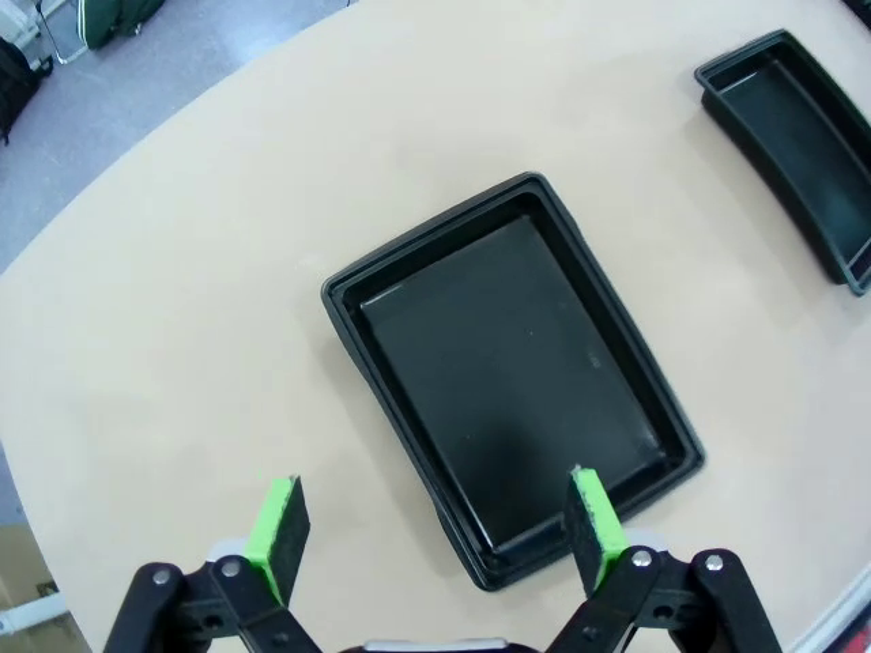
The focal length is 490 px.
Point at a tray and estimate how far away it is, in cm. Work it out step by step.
Pixel: (509, 367)
Opposite edges: (401, 439), (627, 316)
Apparent size = sqrt((627 - 401)^2 + (439 - 316)^2) = 257 px
Real size: about 13.5 cm
Distance = focal length * real size / apparent size = 490 * 13.5 / 257 = 25.7 cm
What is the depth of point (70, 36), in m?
1.51
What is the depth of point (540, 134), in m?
0.30
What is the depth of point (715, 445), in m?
0.26
